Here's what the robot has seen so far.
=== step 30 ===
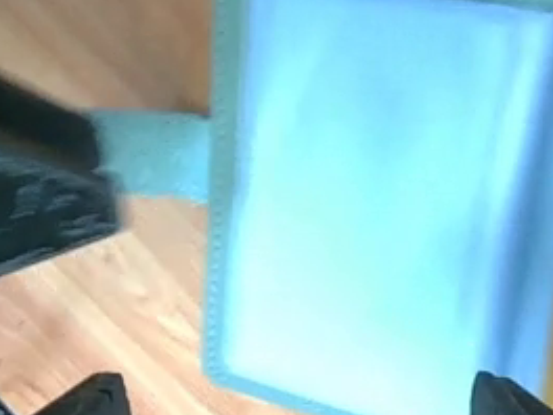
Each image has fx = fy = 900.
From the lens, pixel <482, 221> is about 17.6 cm away.
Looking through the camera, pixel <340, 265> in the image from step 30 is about 19.7 cm away.
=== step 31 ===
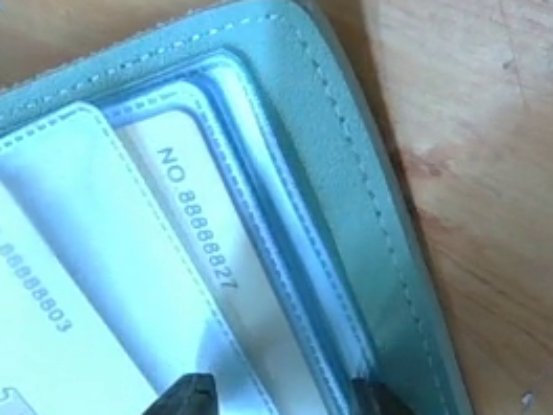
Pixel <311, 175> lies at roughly 12.9 cm from the camera.
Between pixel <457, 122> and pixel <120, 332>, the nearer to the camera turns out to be pixel <457, 122>.
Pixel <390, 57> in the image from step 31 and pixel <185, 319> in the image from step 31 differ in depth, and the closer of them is pixel <390, 57> in the image from step 31.
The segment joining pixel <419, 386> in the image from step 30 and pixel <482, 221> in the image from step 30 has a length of 4.1 cm.
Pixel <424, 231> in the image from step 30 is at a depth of 18.4 cm.
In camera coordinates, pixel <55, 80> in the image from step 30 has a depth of 24.5 cm.
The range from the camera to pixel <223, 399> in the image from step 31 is 15.4 cm.
